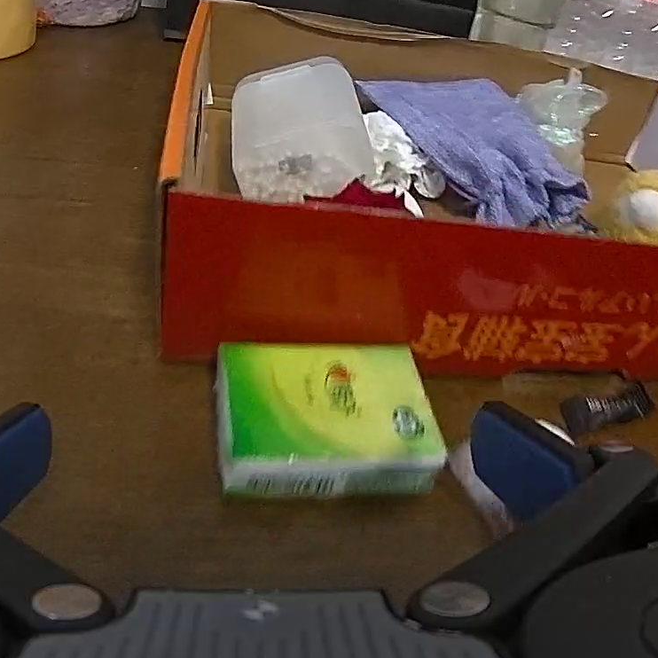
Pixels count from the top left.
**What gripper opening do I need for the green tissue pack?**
Somewhere near 67 millimeters.

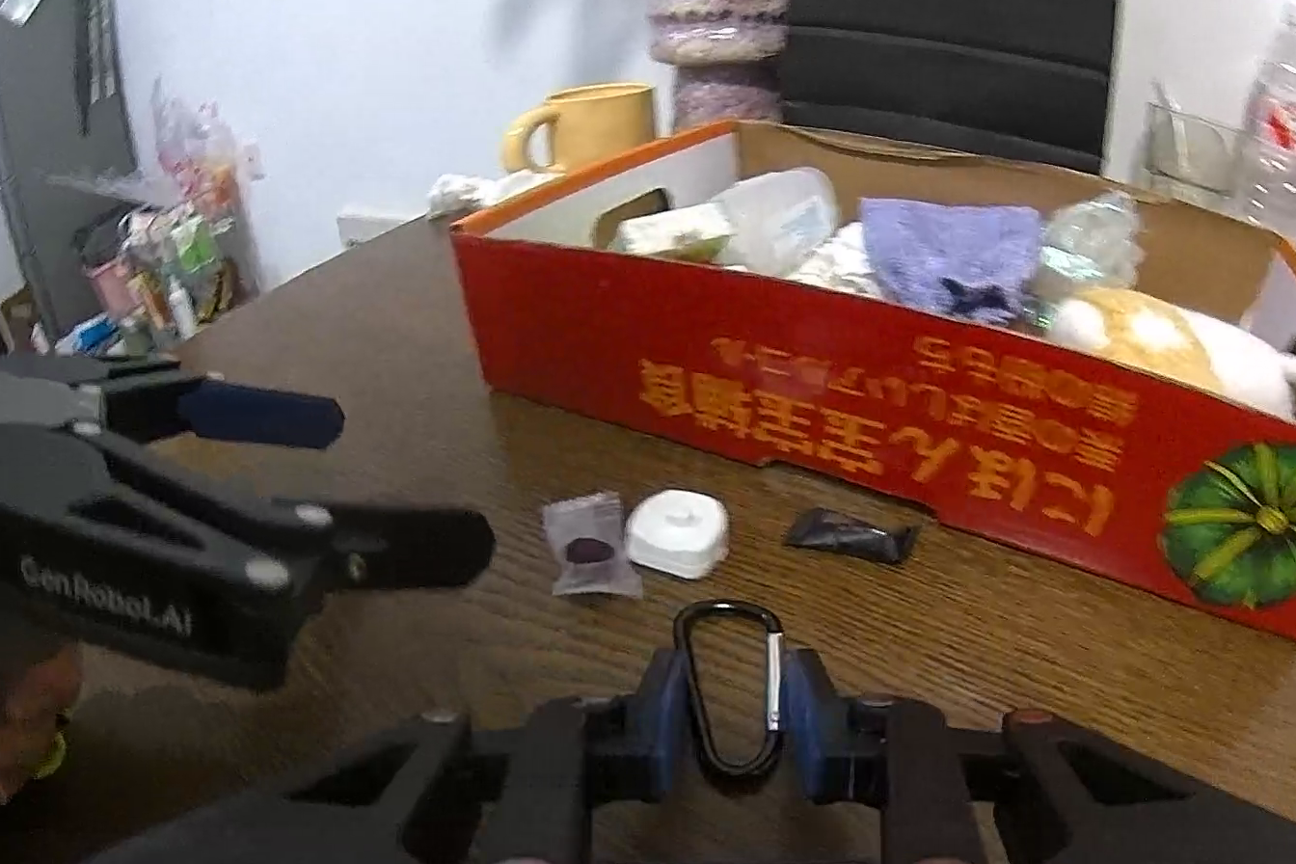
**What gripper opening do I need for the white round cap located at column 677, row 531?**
Somewhere near 29 millimeters.

